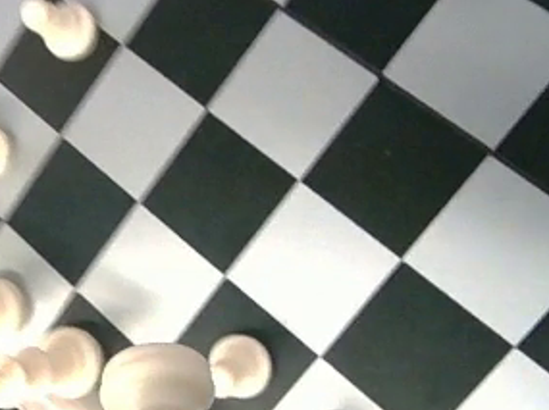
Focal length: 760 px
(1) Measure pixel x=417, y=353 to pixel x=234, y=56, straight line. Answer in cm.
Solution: 9 centimetres
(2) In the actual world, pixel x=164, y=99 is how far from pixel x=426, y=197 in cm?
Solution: 7 centimetres
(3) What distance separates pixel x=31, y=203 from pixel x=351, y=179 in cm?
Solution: 9 centimetres
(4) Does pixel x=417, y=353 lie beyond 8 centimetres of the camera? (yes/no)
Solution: Yes
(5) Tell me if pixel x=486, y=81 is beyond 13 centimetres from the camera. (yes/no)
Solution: Yes
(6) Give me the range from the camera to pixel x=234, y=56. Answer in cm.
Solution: 20 centimetres
